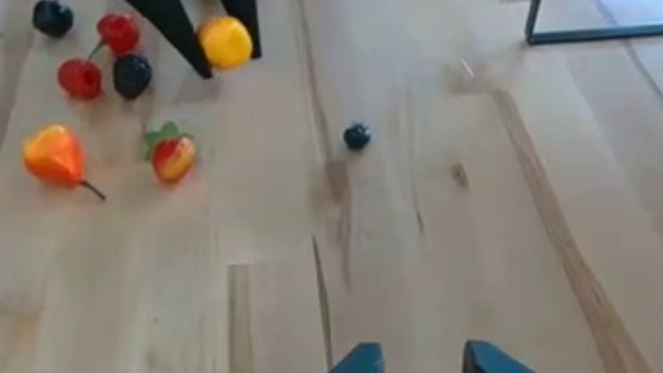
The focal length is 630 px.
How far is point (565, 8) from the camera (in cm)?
44.5
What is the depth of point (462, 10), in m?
0.444
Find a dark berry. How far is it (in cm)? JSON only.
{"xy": [51, 14], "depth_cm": 41.6}
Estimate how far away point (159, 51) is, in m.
0.418
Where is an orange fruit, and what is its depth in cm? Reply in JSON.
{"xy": [227, 41], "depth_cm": 36.7}
